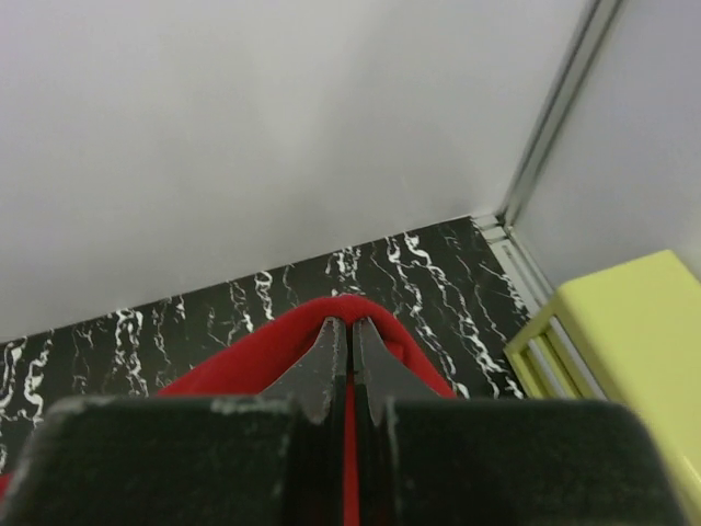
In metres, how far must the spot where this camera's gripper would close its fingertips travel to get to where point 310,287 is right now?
0.540

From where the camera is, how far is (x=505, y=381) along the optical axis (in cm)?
60.0

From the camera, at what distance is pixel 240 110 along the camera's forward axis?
1.466 ft

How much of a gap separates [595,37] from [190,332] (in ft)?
2.152

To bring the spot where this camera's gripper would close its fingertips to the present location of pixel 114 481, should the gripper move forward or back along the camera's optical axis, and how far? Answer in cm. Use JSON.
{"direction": "back", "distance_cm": 11.7}

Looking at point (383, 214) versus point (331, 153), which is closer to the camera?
point (331, 153)

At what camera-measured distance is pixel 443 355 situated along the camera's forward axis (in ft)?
2.041

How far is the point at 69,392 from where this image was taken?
23.51 inches

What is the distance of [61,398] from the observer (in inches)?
23.28

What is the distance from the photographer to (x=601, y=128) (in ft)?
1.746

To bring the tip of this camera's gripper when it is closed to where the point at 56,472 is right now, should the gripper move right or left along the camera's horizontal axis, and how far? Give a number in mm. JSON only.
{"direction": "left", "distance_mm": 20}

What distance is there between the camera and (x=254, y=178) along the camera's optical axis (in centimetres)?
53.1

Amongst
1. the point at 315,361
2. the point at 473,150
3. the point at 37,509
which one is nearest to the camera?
the point at 37,509

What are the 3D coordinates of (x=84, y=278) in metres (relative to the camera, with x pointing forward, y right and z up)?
(0.580, -0.368, -0.015)

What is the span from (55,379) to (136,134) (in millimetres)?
402

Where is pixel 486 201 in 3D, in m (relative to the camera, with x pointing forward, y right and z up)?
(0.744, 0.229, 0.116)

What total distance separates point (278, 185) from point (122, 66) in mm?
223

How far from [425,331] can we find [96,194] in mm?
463

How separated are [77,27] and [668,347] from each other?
602mm

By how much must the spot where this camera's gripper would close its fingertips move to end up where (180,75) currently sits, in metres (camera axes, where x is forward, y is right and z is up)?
(0.247, -0.161, 0.199)

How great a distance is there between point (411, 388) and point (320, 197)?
0.535m

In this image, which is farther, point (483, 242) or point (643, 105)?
point (483, 242)

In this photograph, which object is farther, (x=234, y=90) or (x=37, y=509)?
(x=234, y=90)

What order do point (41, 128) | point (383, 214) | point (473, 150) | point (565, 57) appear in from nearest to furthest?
1. point (41, 128)
2. point (565, 57)
3. point (473, 150)
4. point (383, 214)

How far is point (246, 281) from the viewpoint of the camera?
2.270ft

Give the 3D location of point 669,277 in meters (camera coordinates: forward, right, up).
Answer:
(0.460, 0.342, -0.011)

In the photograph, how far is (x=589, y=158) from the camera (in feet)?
1.848
